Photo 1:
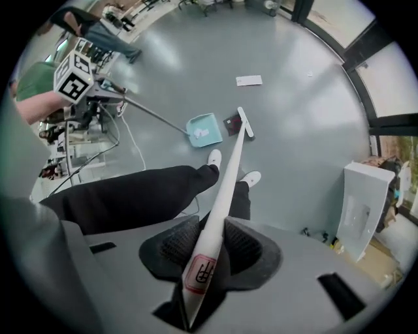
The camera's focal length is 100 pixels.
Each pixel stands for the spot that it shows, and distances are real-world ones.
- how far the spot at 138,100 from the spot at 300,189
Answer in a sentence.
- The real-world distance between the spot at 138,100 and the spot at 300,189 is approximately 208.3cm.
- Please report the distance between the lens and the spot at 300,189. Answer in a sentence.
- Relative to the camera, the spot at 300,189 sits at a depth of 70.1cm.
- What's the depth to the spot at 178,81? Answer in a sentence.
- The range from the camera to the spot at 178,81 is 78.4cm.
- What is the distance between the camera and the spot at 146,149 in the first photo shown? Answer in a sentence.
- From where the picture was taken, the spot at 146,149 in the first photo shown is about 105.2cm away.
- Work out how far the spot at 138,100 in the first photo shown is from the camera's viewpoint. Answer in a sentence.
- The camera sees the spot at 138,100 in the first photo shown at a depth of 95.7cm.
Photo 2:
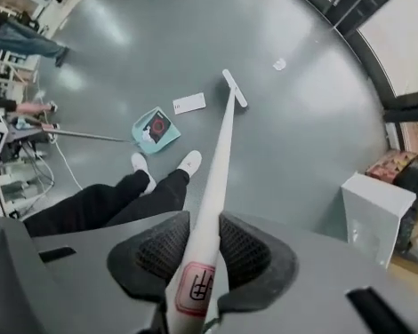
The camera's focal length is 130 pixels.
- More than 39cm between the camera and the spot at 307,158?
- yes
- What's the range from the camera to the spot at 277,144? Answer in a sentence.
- The distance between the camera and the spot at 277,144 comes out to 78.2cm.
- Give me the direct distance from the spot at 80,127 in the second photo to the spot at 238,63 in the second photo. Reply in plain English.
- Straight-line distance, the spot at 80,127 in the second photo to the spot at 238,63 in the second photo: 146.9cm.
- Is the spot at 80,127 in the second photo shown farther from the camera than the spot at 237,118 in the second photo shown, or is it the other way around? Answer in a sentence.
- Between the spot at 80,127 in the second photo shown and the spot at 237,118 in the second photo shown, the object deeper in the scene is the spot at 80,127 in the second photo shown.
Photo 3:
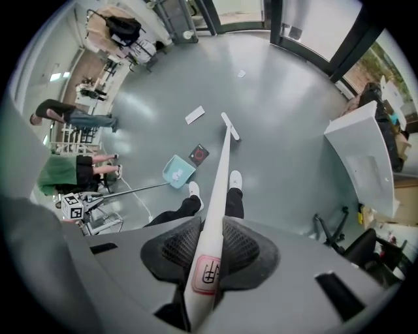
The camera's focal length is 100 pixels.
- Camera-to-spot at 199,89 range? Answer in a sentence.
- The camera is separated from the spot at 199,89 by 88.1cm.
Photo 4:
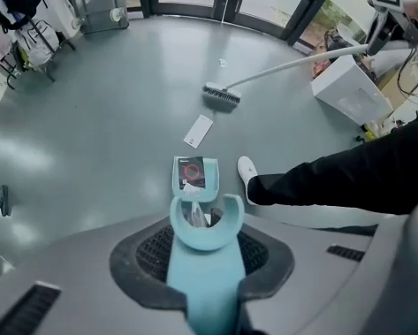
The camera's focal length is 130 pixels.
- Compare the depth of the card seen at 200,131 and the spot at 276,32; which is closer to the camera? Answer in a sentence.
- Comparing the card seen at 200,131 with the spot at 276,32, the nearer to the camera is the card seen at 200,131.
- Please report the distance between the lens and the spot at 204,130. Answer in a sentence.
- The distance from the camera to the spot at 204,130 is 80.2cm.
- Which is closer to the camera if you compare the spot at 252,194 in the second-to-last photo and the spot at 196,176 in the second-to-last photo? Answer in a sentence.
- Of the two, the spot at 252,194 in the second-to-last photo and the spot at 196,176 in the second-to-last photo, the one nearest the camera is the spot at 252,194 in the second-to-last photo.
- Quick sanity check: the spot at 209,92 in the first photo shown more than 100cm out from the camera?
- no
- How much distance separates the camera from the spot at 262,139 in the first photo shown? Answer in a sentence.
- The camera is separated from the spot at 262,139 in the first photo shown by 72.0cm.
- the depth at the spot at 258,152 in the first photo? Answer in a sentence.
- In camera coordinates, the spot at 258,152 in the first photo has a depth of 74.9cm.
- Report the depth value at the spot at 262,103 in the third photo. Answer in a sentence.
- The depth of the spot at 262,103 in the third photo is 72.6cm.
